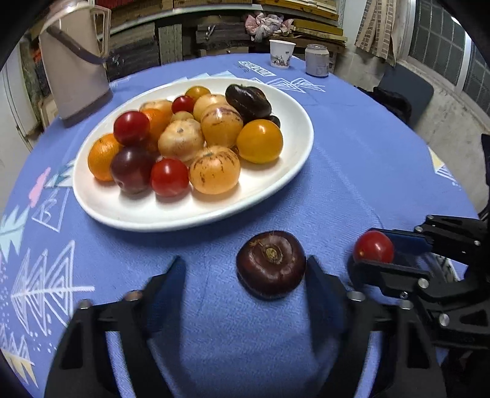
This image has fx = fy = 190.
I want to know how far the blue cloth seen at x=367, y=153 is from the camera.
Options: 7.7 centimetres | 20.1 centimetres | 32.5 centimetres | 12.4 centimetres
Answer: 20.1 centimetres
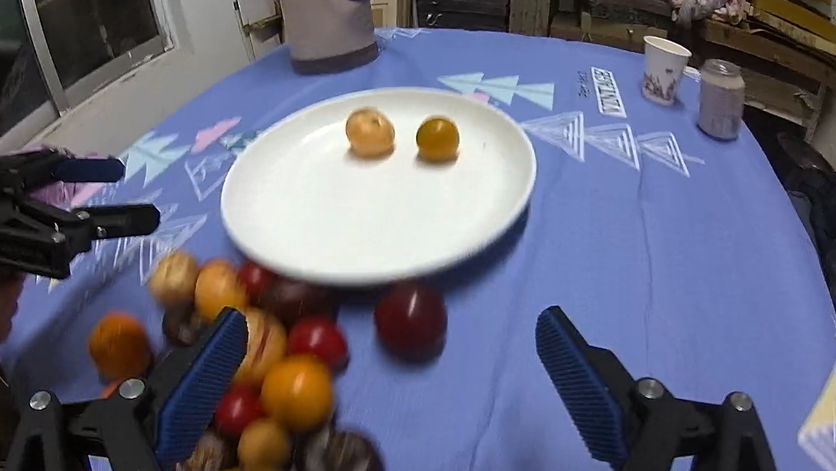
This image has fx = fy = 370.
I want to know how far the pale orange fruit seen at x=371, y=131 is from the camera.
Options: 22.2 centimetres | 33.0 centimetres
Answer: 33.0 centimetres
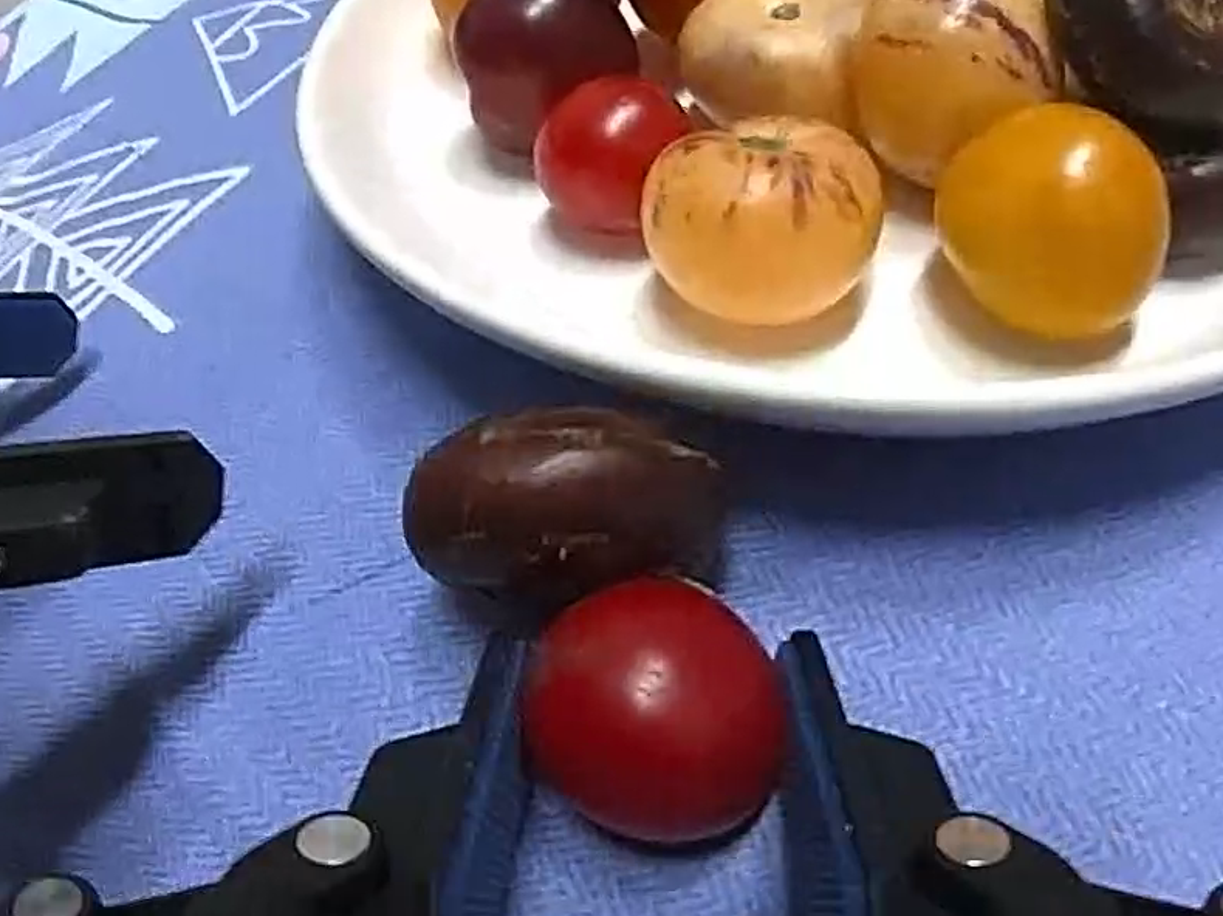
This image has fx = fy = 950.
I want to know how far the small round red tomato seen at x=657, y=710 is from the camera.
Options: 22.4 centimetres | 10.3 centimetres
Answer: 10.3 centimetres
